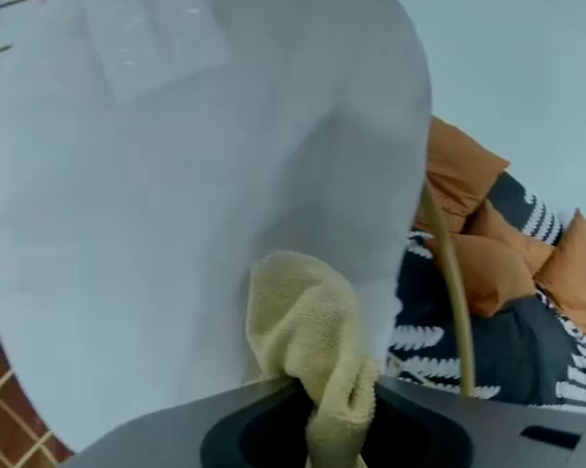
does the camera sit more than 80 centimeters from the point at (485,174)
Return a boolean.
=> false
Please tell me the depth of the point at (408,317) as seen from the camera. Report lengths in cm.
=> It's roughly 29.1 centimeters from the lens.
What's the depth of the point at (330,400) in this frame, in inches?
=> Its depth is about 2.4 inches.
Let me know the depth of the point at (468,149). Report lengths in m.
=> That's 0.446 meters.
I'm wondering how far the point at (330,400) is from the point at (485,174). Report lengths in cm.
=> Straight line: 72.0 centimeters.
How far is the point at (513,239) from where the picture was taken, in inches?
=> Its depth is about 16.9 inches.
